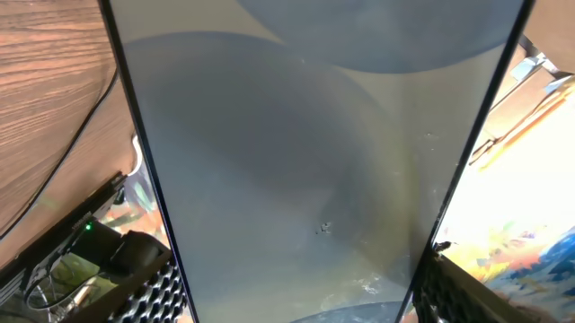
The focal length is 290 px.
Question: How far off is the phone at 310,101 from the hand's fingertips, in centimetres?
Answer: 5.7 cm

